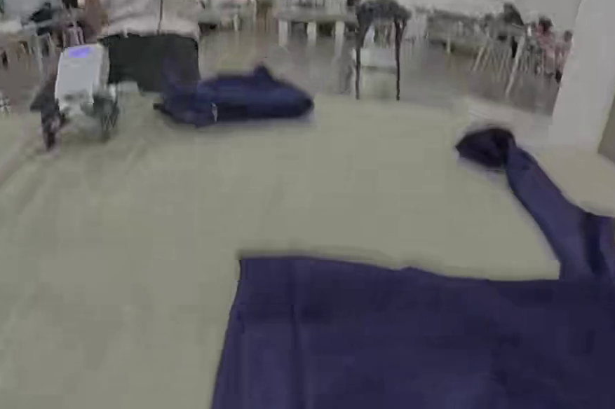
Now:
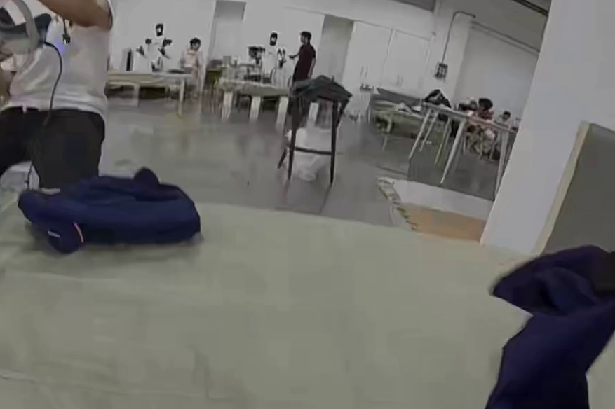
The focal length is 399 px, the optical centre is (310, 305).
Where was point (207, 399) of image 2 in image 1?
[352, 200]
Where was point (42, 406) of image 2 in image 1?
[226, 207]
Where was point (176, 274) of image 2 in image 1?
[302, 137]
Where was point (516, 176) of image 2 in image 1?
[573, 82]
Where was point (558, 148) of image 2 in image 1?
[609, 54]
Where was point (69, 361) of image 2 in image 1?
[238, 184]
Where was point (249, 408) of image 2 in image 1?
[384, 206]
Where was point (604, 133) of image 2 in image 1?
out of view
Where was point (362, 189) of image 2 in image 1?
[428, 104]
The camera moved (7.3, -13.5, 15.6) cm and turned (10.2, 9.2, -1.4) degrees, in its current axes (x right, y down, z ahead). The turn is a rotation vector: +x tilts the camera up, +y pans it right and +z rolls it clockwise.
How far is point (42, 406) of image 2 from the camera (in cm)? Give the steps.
Match in image 1: (226, 207)
Lens distortion: too large to triangulate
Estimated depth ≈ 31.1 cm
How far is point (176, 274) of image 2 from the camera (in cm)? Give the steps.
Match in image 1: (302, 137)
Lens distortion: too large to triangulate
Estimated depth ≈ 54.7 cm
